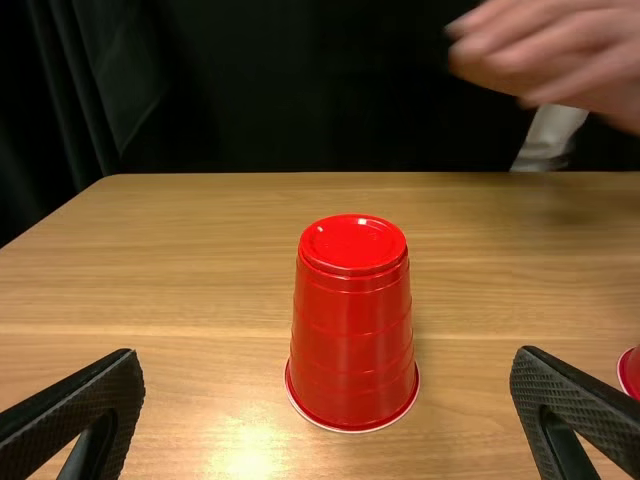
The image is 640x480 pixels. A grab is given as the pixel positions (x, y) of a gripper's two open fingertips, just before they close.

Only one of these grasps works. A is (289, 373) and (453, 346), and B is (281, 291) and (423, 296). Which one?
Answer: B

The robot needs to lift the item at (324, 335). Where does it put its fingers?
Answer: [[276, 292], [429, 295]]

